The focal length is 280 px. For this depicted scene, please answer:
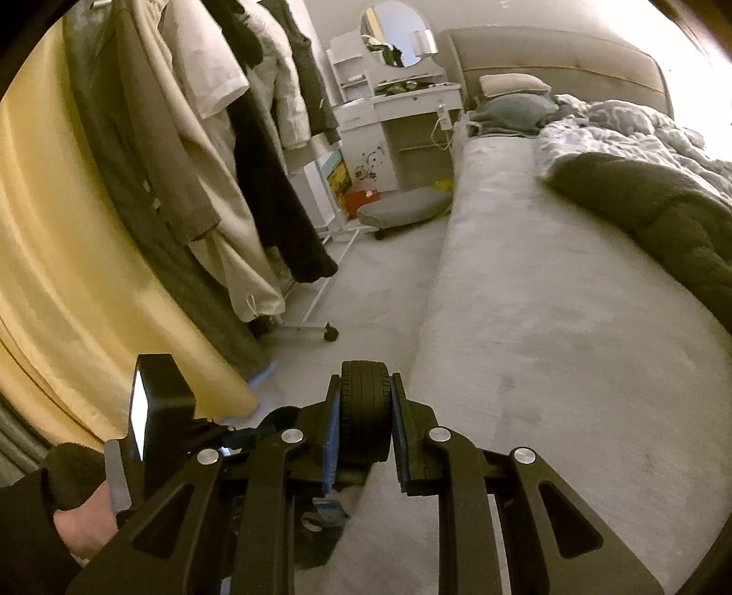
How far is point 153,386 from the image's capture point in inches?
4.51

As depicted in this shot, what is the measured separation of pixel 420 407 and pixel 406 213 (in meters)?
1.296

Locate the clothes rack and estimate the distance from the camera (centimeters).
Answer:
(219,137), 45.6 centimeters

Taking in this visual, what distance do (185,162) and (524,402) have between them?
55.5 centimetres

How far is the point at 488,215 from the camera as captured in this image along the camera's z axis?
0.394 meters

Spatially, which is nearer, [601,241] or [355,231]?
[601,241]

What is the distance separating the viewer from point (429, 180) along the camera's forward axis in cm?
160.1

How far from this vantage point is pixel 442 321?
277 millimetres

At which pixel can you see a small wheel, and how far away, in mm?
(364, 412), 102 mm

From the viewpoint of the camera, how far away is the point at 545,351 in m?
0.196

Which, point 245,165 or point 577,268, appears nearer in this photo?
point 577,268

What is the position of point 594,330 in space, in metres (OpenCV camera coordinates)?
(0.204, 0.021, 0.188)

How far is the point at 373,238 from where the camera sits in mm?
1361

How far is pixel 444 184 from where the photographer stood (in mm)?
1450

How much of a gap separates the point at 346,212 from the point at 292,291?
66.1 cm

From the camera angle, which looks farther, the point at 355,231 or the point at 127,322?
the point at 355,231

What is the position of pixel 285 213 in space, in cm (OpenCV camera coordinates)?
(-17.9, -20.9, 58.1)

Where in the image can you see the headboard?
(549,55)

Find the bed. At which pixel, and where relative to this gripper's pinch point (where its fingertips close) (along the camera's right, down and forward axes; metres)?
(571, 320), offset (0.187, -0.024, 0.077)

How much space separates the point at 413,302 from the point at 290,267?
44.2 centimetres

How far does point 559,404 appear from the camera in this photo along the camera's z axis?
0.159 metres
